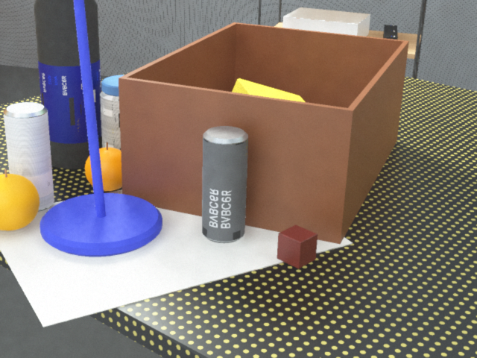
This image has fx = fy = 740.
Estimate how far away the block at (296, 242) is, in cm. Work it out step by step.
Physical size ~ 4.8 cm
Endpoints: (295, 267), (298, 226)
Apparent size = sqrt((298 - 295)**2 + (267 - 226)**2) = 41 px
Depth = focal length * physical size / apparent size = 740 * 4.8 / 41 = 86.6 cm
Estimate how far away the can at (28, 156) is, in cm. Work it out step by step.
Physical size ~ 5.1 cm
Endpoints: (8, 158), (50, 155)
Apparent size = sqrt((50 - 8)**2 + (158 - 155)**2) = 42 px
Depth = focal length * physical size / apparent size = 740 * 5.1 / 42 = 89.9 cm
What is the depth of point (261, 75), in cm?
127.9
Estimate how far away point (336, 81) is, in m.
1.234
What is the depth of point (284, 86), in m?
1.271
